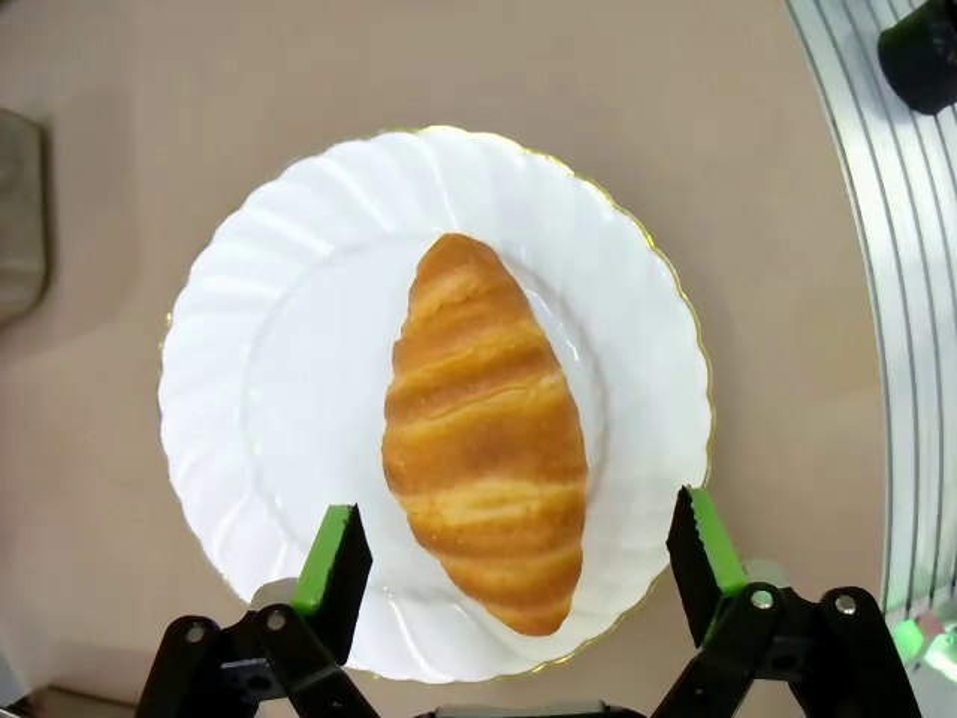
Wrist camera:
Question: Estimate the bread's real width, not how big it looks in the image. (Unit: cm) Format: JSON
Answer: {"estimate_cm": 6.4}

